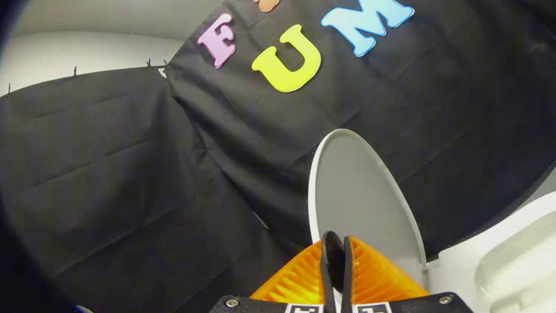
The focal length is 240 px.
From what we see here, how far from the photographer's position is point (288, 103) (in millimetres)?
1069

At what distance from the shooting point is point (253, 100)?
3.710 ft

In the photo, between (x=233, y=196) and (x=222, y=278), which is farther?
(x=233, y=196)

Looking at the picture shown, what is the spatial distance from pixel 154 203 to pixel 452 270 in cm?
112.0

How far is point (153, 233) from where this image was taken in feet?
2.958

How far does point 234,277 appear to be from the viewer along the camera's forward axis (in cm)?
100.6

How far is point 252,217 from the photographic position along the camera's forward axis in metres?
1.274

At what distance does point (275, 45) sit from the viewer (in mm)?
1049

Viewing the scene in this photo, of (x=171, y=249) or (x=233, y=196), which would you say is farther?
(x=233, y=196)

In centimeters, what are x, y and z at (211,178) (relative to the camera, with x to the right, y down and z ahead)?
(-36.2, 13.6, 125.8)

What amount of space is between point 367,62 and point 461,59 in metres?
0.418

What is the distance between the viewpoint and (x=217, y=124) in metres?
1.231

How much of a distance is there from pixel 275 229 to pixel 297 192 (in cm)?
31.3

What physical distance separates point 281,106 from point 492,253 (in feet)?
3.332

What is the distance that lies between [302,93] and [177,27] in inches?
61.74

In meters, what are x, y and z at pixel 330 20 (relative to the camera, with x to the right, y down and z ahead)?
(0.204, -0.706, 0.911)

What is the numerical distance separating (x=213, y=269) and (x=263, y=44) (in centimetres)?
124.1

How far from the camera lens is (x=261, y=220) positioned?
1310 millimetres

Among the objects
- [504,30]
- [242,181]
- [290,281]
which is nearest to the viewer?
[290,281]

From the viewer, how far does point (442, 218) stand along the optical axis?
88.5 centimetres

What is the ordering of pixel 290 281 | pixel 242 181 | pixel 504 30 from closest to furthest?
pixel 290 281 → pixel 504 30 → pixel 242 181

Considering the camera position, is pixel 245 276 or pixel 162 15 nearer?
pixel 245 276

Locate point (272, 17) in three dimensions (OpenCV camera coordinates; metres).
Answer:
(-0.075, -0.794, 1.029)
